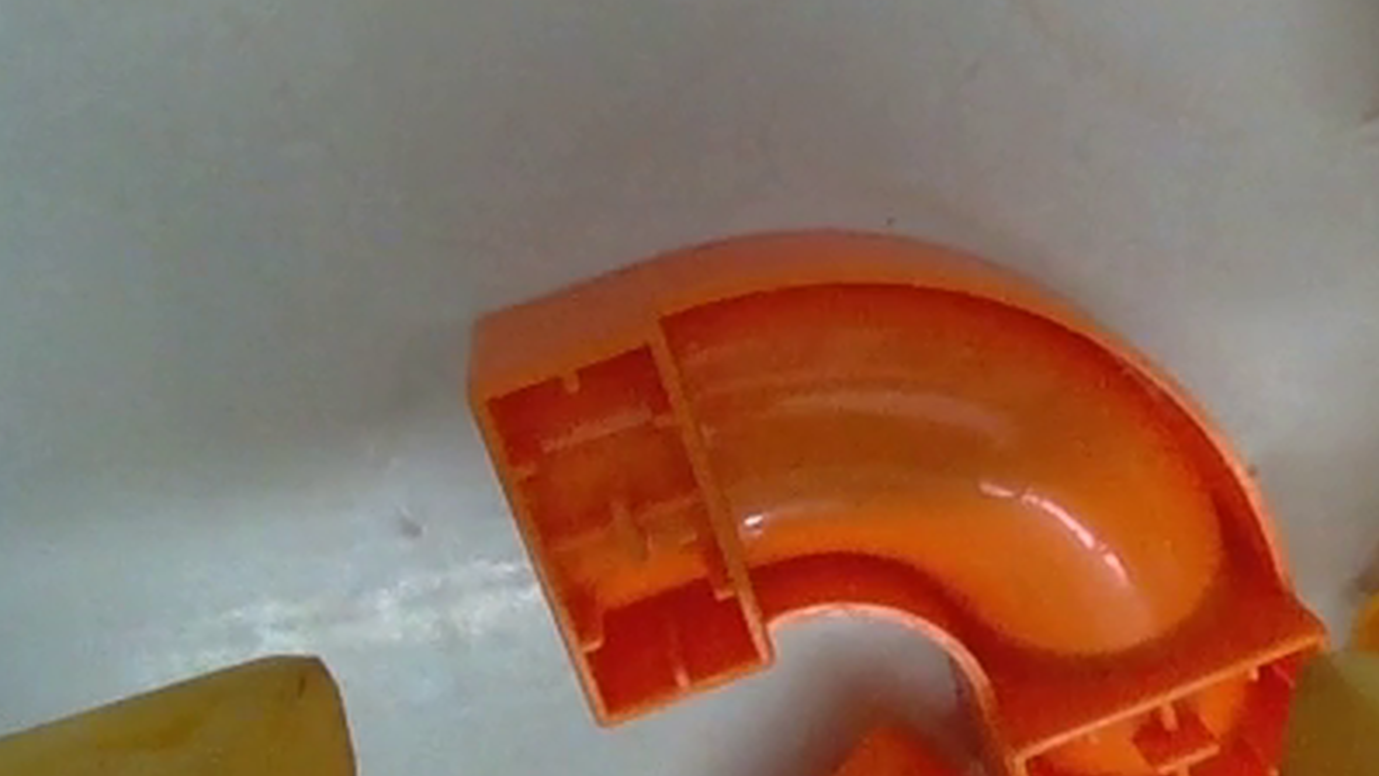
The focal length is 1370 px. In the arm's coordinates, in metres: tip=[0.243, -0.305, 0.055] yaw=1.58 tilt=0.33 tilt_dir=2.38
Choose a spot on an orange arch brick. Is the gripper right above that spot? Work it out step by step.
Orange arch brick: pixel (895, 500)
Going straight down, the gripper lands at: (758, 594)
Offset right in the picture: about 0.013 m
Offset up in the picture: about 0.005 m
Picture right, in the arm's axes = (cos(yaw), sin(yaw)) = (cos(1.58), sin(1.58)) = (-0.009, 1.000)
Picture up, in the arm's axes = (-sin(yaw), cos(yaw)) = (-1.000, -0.009)
Move = offset right * picture right + offset up * picture up = 0.013 * (-0.009, 1.000) + 0.005 * (-1.000, -0.009) = (-0.005, 0.013) m
Goal = tip + move = (0.243, -0.305) + (-0.005, 0.013) = (0.238, -0.292) m
Length of the move = sqrt((-0.005)^2 + 0.013^2) = 0.014 m
Lined up (within 0.02 m)? 0.014 < 0.02, so yes
